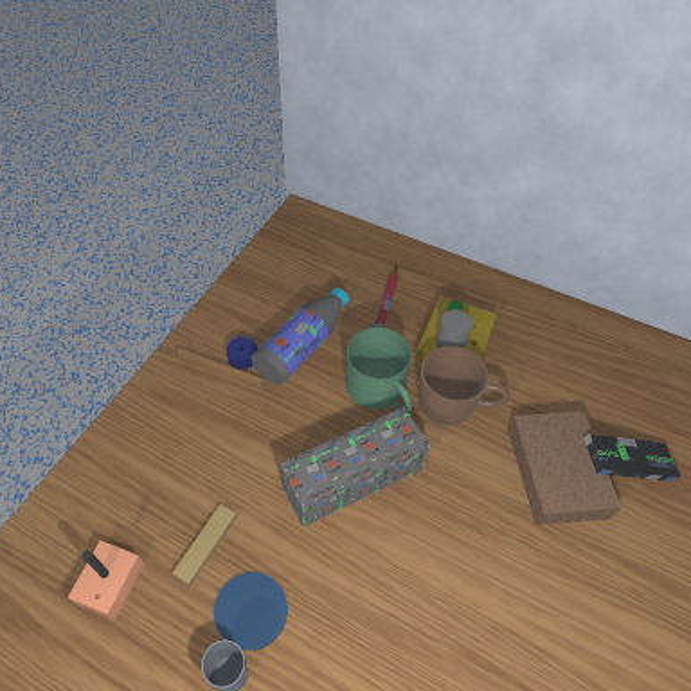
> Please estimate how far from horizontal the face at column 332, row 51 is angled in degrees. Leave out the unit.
90
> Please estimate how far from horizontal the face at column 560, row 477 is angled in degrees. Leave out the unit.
0
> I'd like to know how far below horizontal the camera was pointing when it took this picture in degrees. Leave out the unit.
54
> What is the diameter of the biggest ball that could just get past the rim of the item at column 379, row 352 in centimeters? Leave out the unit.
8.5
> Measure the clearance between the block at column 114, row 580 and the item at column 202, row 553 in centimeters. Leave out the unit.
4.2
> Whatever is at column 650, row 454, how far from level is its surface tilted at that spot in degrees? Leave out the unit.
20
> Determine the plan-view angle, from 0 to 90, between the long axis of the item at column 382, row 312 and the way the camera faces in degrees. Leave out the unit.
12
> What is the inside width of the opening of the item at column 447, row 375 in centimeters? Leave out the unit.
8.5
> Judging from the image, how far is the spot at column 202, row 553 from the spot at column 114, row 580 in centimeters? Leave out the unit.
10.6
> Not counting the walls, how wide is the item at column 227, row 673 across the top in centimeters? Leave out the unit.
4.2
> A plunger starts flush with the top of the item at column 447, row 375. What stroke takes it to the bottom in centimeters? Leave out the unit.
7.0
